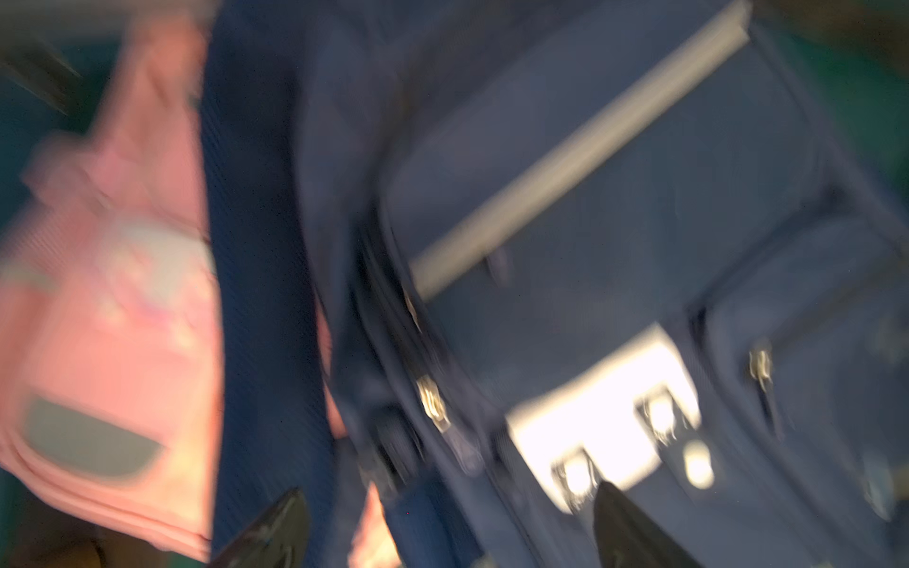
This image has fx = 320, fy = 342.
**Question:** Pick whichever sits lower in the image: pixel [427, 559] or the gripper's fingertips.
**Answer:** pixel [427, 559]

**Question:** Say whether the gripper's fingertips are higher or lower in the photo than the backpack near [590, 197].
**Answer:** lower

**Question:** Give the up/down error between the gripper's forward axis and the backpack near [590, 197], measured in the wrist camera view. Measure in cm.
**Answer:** 5.4 up

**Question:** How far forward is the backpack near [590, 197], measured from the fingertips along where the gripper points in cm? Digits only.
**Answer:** 11.1

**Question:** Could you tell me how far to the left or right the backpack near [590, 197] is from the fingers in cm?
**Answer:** 7.5 right

